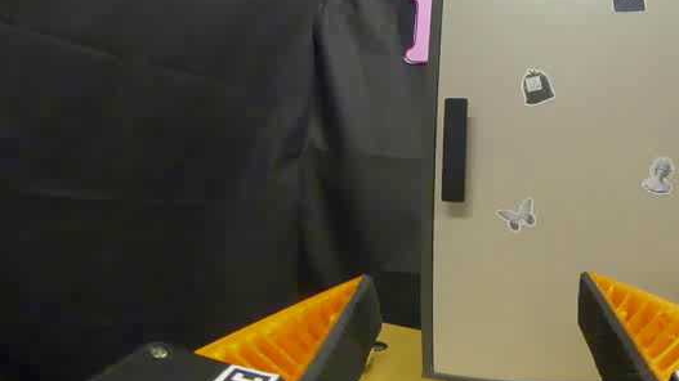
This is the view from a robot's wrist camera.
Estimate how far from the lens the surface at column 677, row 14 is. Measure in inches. Roughly 13.0 inches
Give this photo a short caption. Gripper facing a stickered door
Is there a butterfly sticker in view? Yes, there's a grey butterfly sticker on the pale panel.
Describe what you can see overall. My two gripper fingers, black with orange ribbed pads, reach in from the bottom of the view. Ahead on the right is a pale beige door-like panel with a black handle and several grey stickers, and dark fabric hangs on the left. Part of a pink object shows at the top, and a yellowish surface is visible below.
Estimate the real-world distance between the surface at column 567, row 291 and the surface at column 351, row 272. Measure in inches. Roughly 32.7 inches
